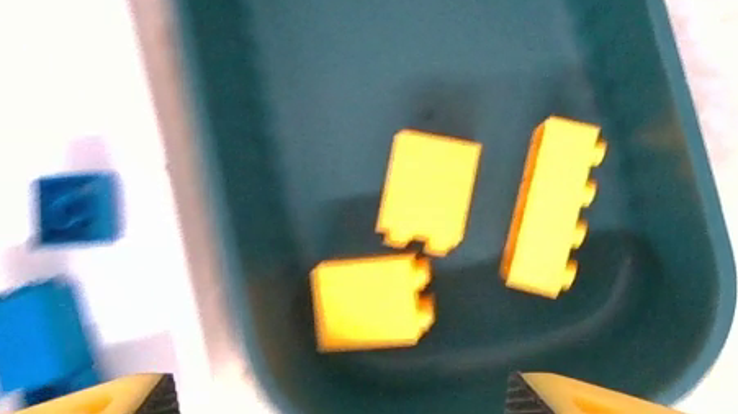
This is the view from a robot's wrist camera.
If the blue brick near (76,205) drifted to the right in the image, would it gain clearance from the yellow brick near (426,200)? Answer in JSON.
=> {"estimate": "no"}
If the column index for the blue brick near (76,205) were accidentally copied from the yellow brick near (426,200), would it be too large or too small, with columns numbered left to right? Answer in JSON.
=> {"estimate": "too large"}
